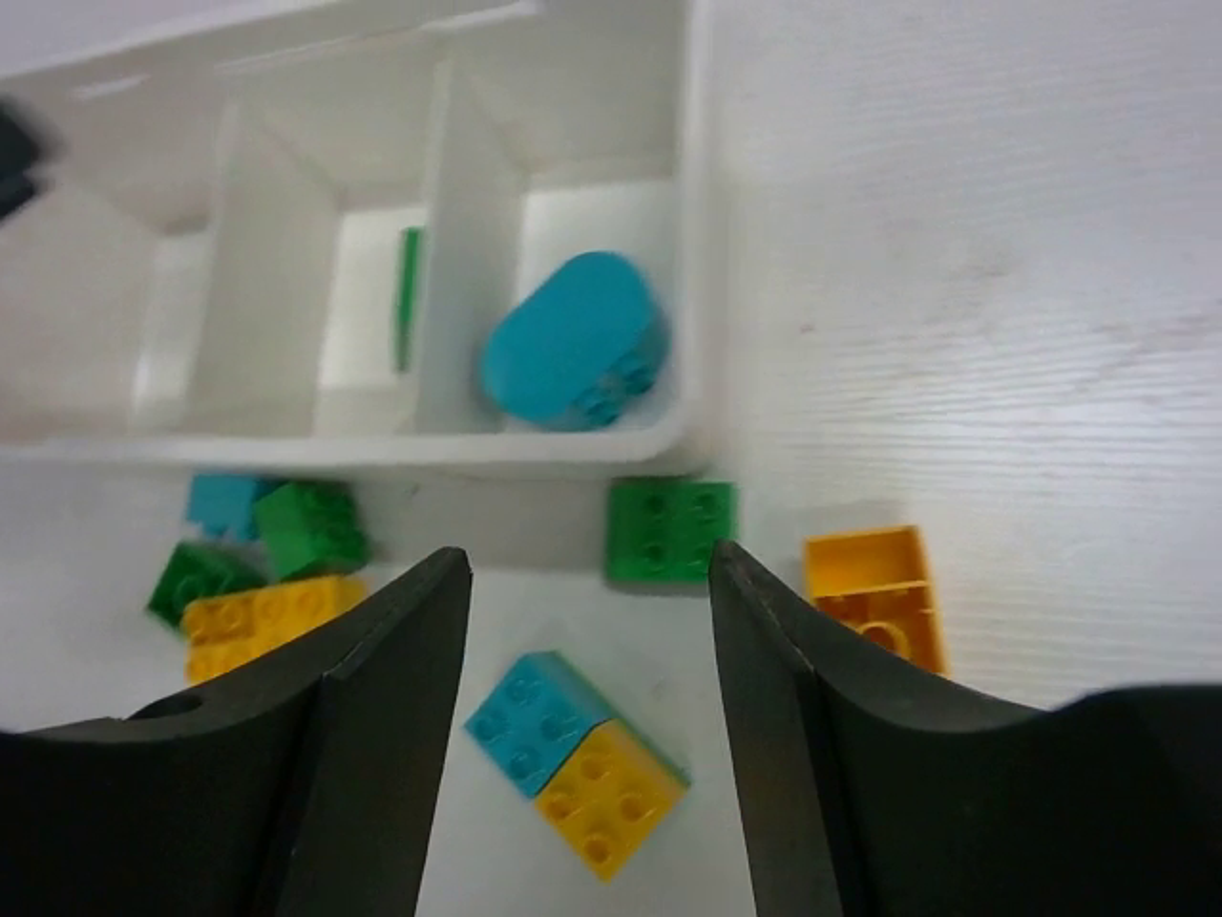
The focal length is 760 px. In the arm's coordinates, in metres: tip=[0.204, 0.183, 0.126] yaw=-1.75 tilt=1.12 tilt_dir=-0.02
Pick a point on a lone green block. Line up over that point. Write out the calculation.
Lone green block: at (671, 530)
Where the gripper would land: (694, 586)
Offset right in the image ≈ -0.007 m
Offset up in the image ≈ 0.017 m
Image right, in the arm's axes = (cos(yaw), sin(yaw)) = (cos(-1.75), sin(-1.75)) = (-0.178, -0.984)
Image up, in the arm's axes = (-sin(yaw), cos(yaw)) = (0.984, -0.178)
Move = offset right × image right + offset up × image up = -0.007 × (-0.178, -0.984) + 0.017 × (0.984, -0.178) = (0.018, 0.004) m
Target = tip + move = (0.204, 0.183) + (0.018, 0.004) = (0.222, 0.187) m
Distance to move = √(0.018² + 0.004²) = 0.018 m
Lined up to begin with (within 0.02 m)? 0.018 < 0.02, so yes
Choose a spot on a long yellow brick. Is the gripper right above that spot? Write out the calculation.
Long yellow brick: at (268, 621)
Where the gripper would land: (694, 586)
Offset right in the image ≈ -0.145 m
Offset up in the image ≈ -0.009 m
Image right, in the arm's axes = (cos(yaw), sin(yaw)) = (cos(-1.75), sin(-1.75)) = (-0.178, -0.984)
Image up, in the arm's axes = (-sin(yaw), cos(yaw)) = (0.984, -0.178)
Move = offset right × image right + offset up × image up = -0.145 × (-0.178, -0.984) + (-0.009) × (0.984, -0.178) = (0.017, 0.144) m
Target = tip + move = (0.204, 0.183) + (0.017, 0.144) = (0.221, 0.327) m
Distance to move = √(0.017² + 0.144²) = 0.145 m
Lined up (within 0.02 m)? 0.145 ≥ 0.02, so no
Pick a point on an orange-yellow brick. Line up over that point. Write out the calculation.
Orange-yellow brick: at (871, 595)
Where the gripper would land: (694, 586)
Offset right in the image ≈ 0.051 m
Offset up in the image ≈ -0.006 m
Image right, in the arm's axes = (cos(yaw), sin(yaw)) = (cos(-1.75), sin(-1.75)) = (-0.178, -0.984)
Image up, in the arm's axes = (-sin(yaw), cos(yaw)) = (0.984, -0.178)
Move = offset right × image right + offset up × image up = 0.051 × (-0.178, -0.984) + (-0.006) × (0.984, -0.178) = (-0.015, -0.049) m
Target = tip + move = (0.204, 0.183) + (-0.015, -0.049) = (0.189, 0.134) m
Distance to move = √((-0.015)² + (-0.049)²) = 0.051 m
Lined up to begin with (within 0.02 m)? 0.051 ≥ 0.02, so no
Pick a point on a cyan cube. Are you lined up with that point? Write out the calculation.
Cyan cube: at (230, 503)
Where the gripper would land: (694, 586)
Offset right in the image ≈ -0.172 m
Offset up in the image ≈ 0.035 m
Image right, in the arm's axes = (cos(yaw), sin(yaw)) = (cos(-1.75), sin(-1.75)) = (-0.178, -0.984)
Image up, in the arm's axes = (-sin(yaw), cos(yaw)) = (0.984, -0.178)
Move = offset right × image right + offset up × image up = -0.172 × (-0.178, -0.984) + 0.035 × (0.984, -0.178) = (0.065, 0.163) m
Target = tip + move = (0.204, 0.183) + (0.065, 0.163) = (0.269, 0.346) m
Distance to move = √(0.065² + 0.163²) = 0.175 m
Lined up (within 0.02 m)? 0.175 ≥ 0.02, so no
